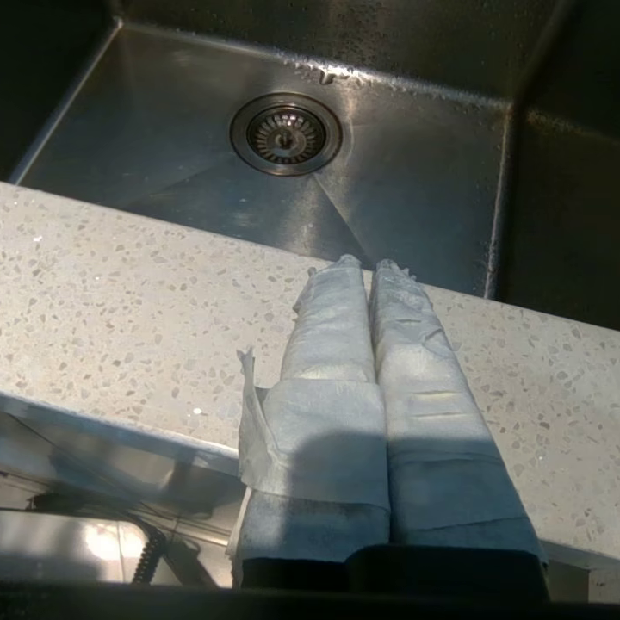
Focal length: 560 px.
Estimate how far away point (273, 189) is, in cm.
55.3
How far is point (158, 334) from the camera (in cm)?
24.2
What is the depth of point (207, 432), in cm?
22.1
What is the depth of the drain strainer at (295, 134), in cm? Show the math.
True span ≈ 11.6 cm
Opposite edges: (231, 134), (340, 134)
Span in pixels = 340 - 231 = 109 px
Distance from the camera = focal length * true span / span in pixels = 560 * 11.6 / 109 = 59.6 cm
